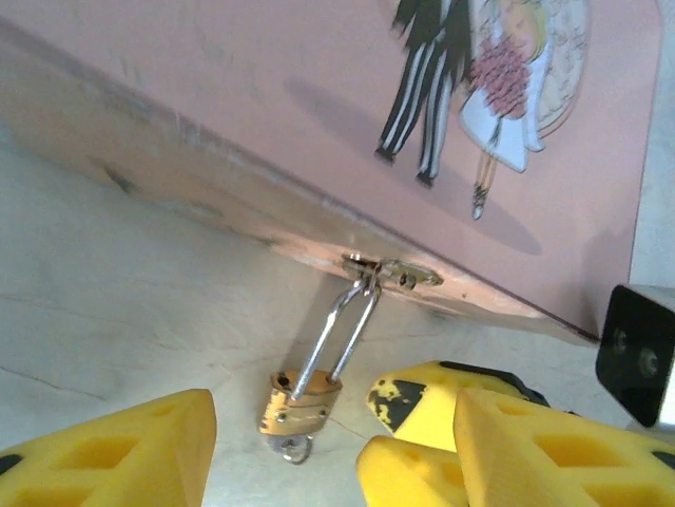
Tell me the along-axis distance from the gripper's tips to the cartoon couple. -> 7.4 cm
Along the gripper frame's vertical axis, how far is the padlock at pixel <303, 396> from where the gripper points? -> 4.9 cm down
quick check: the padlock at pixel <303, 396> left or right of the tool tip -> left
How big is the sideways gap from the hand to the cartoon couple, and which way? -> 5.5 cm to the right
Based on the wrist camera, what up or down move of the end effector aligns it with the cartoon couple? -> 6.6 cm up
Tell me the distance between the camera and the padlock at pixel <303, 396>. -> 16.2 cm
